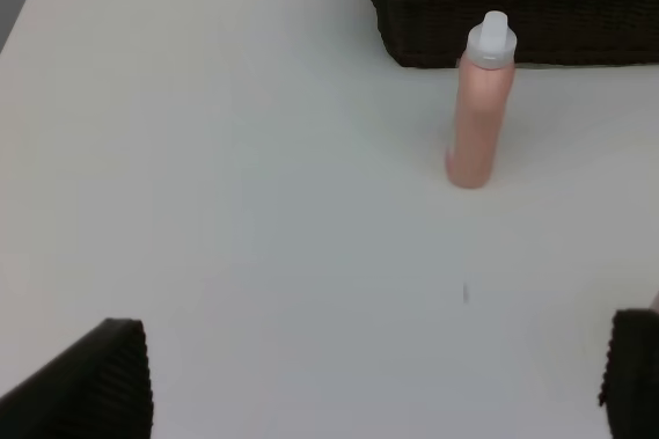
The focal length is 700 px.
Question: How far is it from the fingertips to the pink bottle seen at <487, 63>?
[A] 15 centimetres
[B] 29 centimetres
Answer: [B] 29 centimetres

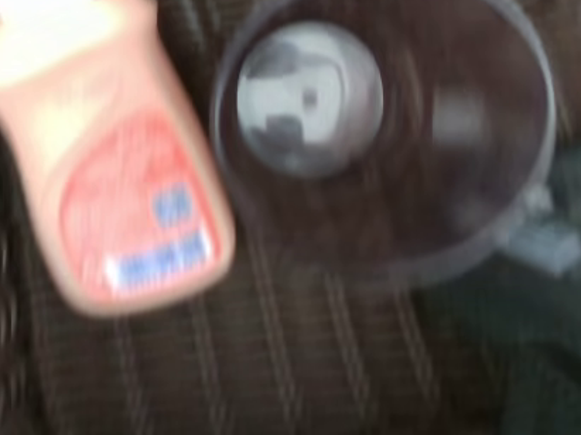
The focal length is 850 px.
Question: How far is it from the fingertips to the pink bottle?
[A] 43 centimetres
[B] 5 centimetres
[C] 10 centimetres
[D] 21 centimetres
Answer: [C] 10 centimetres

